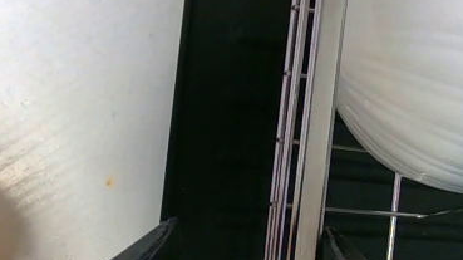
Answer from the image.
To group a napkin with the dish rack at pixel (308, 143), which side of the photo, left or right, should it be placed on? Right
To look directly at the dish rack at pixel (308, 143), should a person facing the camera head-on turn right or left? Left
